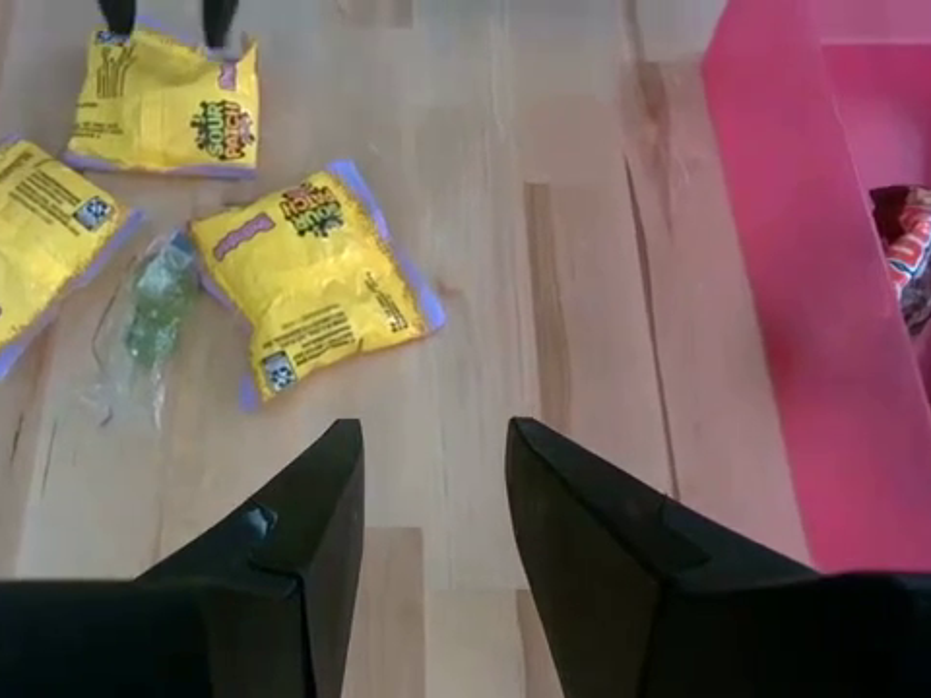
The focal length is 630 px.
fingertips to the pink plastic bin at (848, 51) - right 7.7 in, up 3.2 in, forward 8.5 in
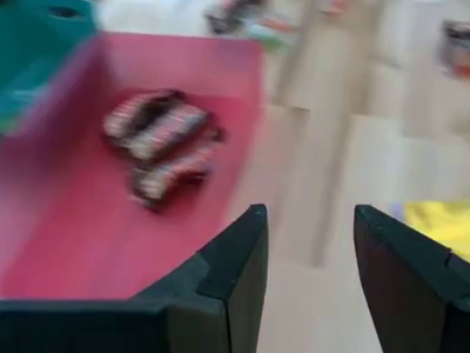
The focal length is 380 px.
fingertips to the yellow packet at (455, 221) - right 4.6 in, down 3.2 in, forward 5.6 in
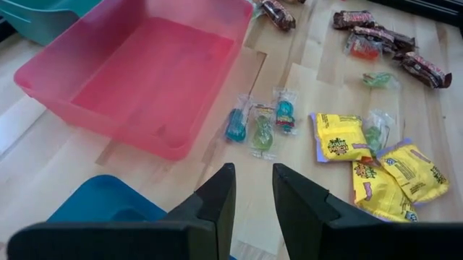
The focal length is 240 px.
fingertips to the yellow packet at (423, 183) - right 8.5 in, down 3.8 in, forward 5.6 in
